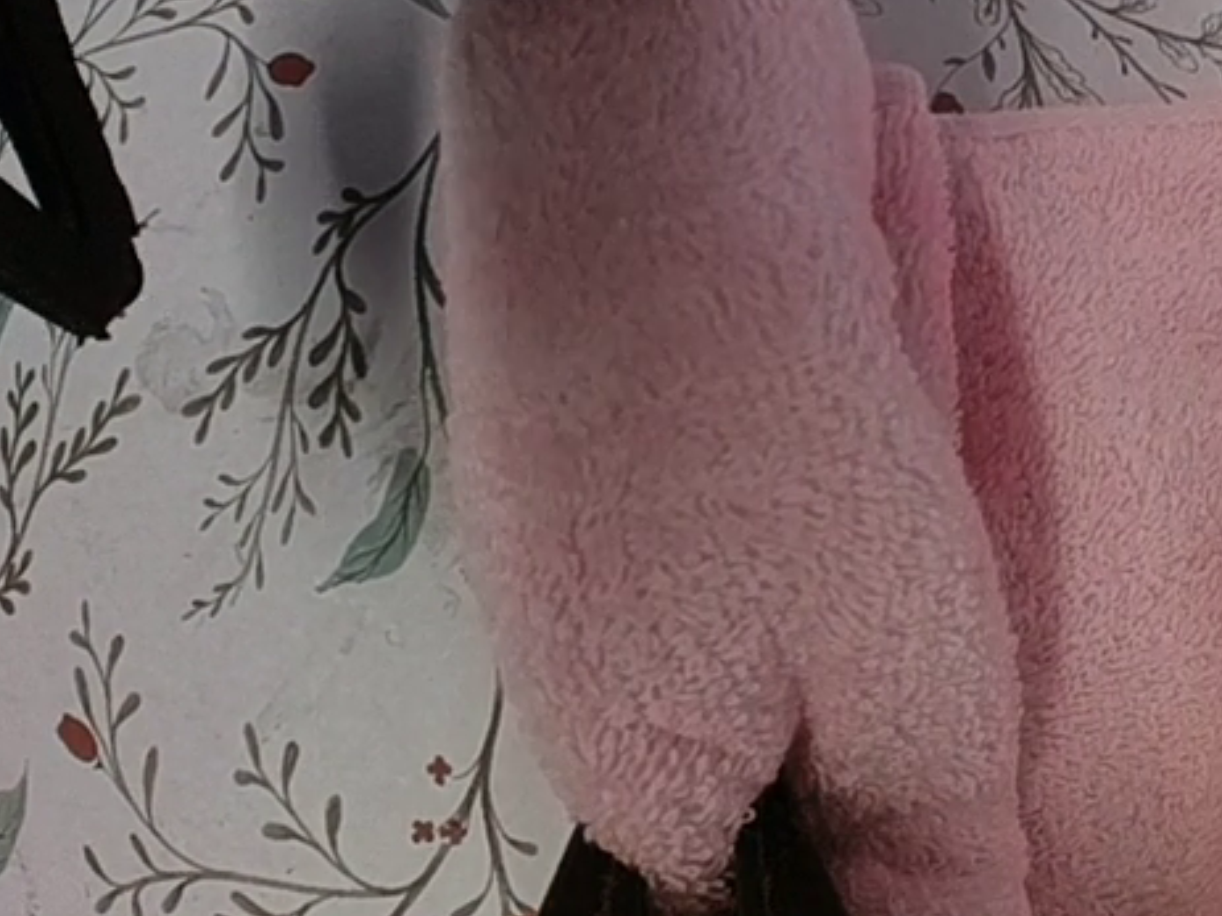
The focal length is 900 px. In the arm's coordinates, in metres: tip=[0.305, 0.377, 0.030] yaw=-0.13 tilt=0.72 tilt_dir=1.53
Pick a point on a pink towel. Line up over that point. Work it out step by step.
Pink towel: pixel (1218, 780)
Going straight down, the gripper lands at: (691, 817)
Error right in the image ≈ 0.069 m
Error up in the image ≈ -0.004 m
Image right, in the arm's axes = (cos(yaw), sin(yaw)) = (cos(-0.13), sin(-0.13)) = (0.992, -0.130)
Image up, in the arm's axes = (-sin(yaw), cos(yaw)) = (0.130, 0.992)
Move = error right × image right + error up × image up = 0.069 × (0.992, -0.130) + (-0.004) × (0.130, 0.992) = (0.068, -0.013) m
Target = tip + move = (0.305, 0.377) + (0.068, -0.013) = (0.373, 0.364) m
Distance to move = √(0.068² + (-0.013)²) = 0.069 m
Lined up already (within 0.02 m)? 0.069 ≥ 0.02, so no
